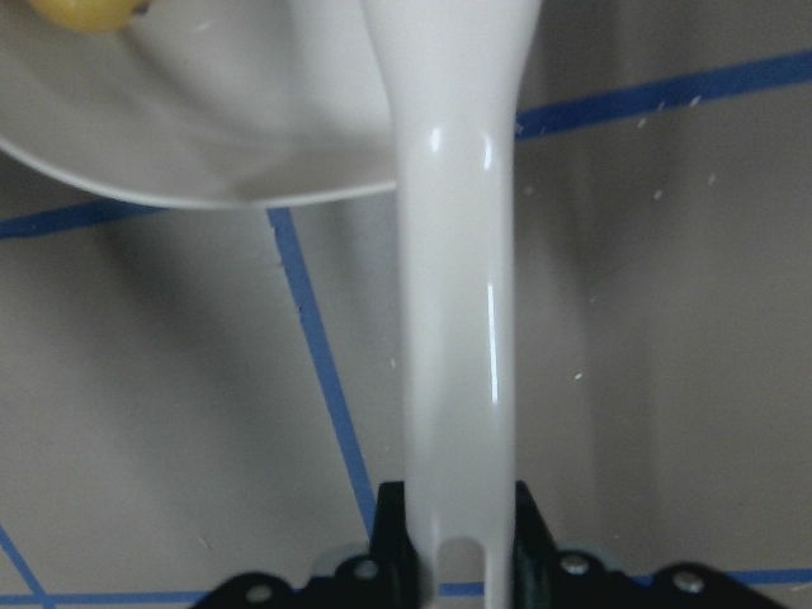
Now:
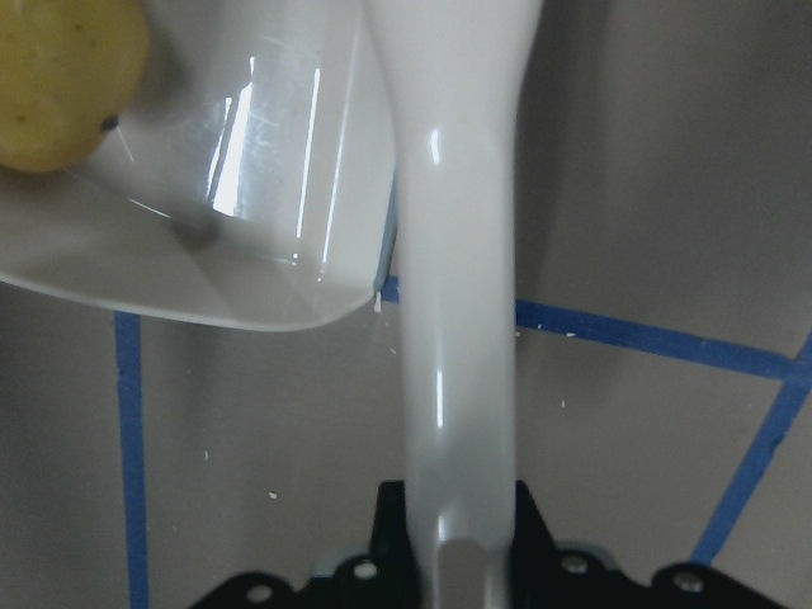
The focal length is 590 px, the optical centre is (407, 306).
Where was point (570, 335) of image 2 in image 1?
[695, 101]
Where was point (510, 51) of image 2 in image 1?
moved
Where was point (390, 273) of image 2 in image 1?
hidden
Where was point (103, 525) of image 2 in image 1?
[324, 464]
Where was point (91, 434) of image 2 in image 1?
[290, 376]
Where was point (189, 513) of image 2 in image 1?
[394, 425]
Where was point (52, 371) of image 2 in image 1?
[243, 326]
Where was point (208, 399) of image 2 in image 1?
[378, 303]
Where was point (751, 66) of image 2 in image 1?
out of view
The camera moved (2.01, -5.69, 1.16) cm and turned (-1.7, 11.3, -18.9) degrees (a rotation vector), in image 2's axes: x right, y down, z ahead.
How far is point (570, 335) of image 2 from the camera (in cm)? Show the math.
Same point in image 1: (695, 101)
Lens distortion: small
Corrected for the turn = (695, 101) rotated by (1.7, -11.3, 18.9) degrees = (614, 178)
Parallax in y = 178 - 335 = -157 px
Pixels from centre = 178 - 306 = -128 px
Depth = (focal length × move down - pixels from centre × move ahead) / parallax = (590 × (-5.69) - (-128) × 1.16) / (-157) = (-3357.1 - (-148.48)) / (-157) = -3208.62 / (-157) = 20.4 cm
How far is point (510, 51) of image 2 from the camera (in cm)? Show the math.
Same point in image 1: it moved, so can't triangulate
Depth by eye ≈ 11.2 cm
